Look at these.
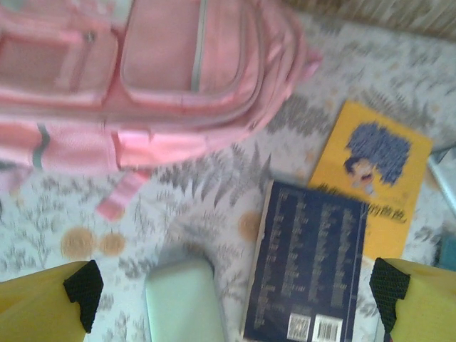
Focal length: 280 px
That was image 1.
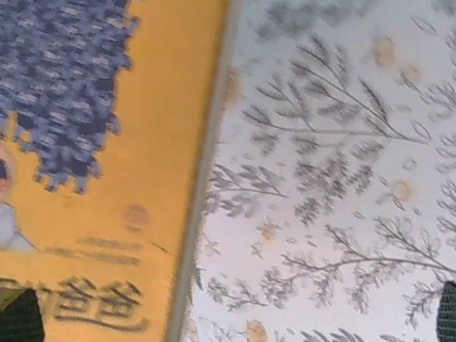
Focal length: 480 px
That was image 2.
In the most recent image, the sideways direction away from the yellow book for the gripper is right.
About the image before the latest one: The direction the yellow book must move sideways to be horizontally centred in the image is left.
